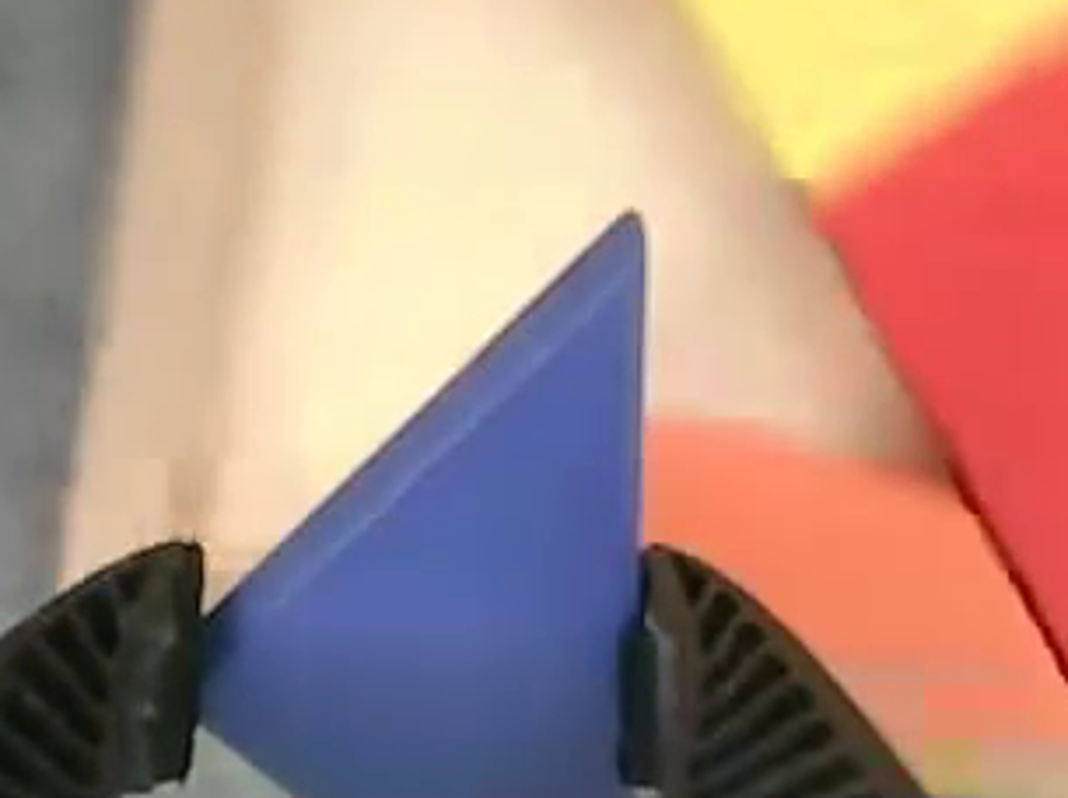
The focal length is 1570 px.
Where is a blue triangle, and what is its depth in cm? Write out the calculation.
Position in the image: (414, 659)
Endpoints: (217, 617), (626, 626)
Size in pixels = √((626 − 217)² + (626 − 617)²) = 409 px
Real size ≈ 3.2 cm
Depth = focal length × real size ÷ size in pixels = 1570 × 3.2 ÷ 409 = 12.3 cm
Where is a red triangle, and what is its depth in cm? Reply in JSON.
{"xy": [1062, 260], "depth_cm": 15.2}
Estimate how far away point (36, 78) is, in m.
0.144
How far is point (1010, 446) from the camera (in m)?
0.158
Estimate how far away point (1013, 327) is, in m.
0.154
